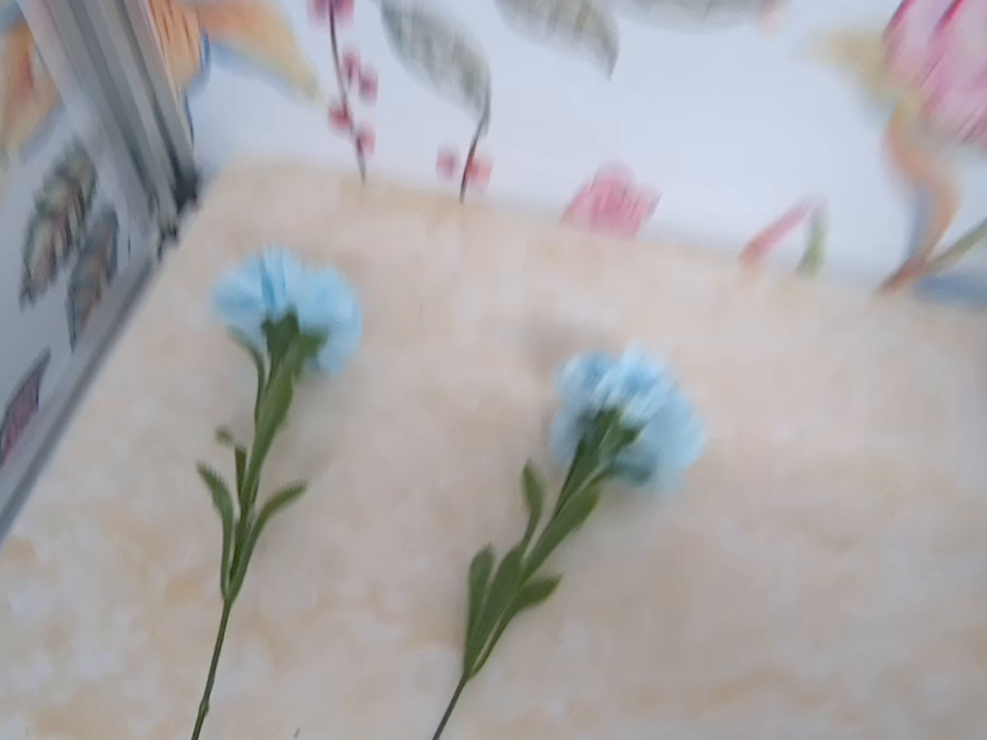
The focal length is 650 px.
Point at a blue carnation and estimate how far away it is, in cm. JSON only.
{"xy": [273, 287], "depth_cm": 28.5}
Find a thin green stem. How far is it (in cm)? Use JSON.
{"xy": [464, 678], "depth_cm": 25.6}
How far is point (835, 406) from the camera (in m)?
0.322
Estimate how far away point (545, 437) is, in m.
0.310
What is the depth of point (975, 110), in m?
0.285
